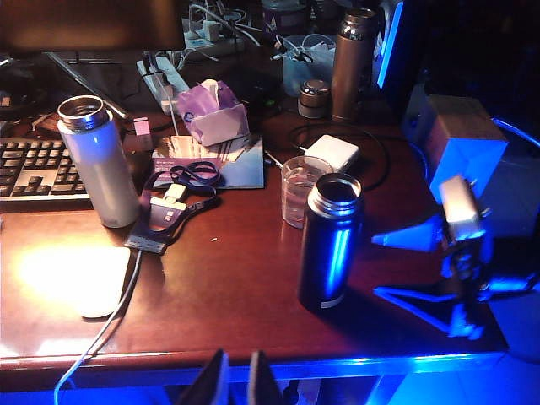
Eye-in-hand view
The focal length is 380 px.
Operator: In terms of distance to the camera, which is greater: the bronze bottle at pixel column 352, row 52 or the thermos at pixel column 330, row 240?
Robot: The bronze bottle.
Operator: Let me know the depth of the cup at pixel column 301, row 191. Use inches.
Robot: Roughly 22.2 inches.
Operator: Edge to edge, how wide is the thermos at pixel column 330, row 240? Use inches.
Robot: Roughly 2.4 inches.
